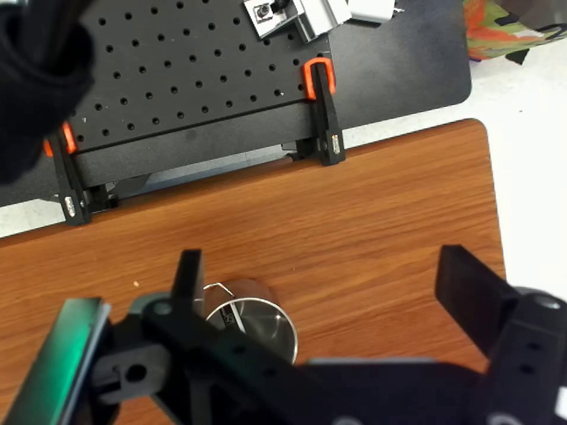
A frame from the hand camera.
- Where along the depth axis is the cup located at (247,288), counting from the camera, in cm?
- Depth: 42.4 centimetres.
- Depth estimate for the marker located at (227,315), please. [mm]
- 408 millimetres or so.
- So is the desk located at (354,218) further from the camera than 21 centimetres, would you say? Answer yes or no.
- yes
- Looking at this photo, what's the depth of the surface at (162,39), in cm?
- It's roughly 41.8 centimetres from the lens.
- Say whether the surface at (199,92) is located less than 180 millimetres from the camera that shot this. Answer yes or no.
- no
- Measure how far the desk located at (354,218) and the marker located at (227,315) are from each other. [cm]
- That's roughly 17.2 centimetres.
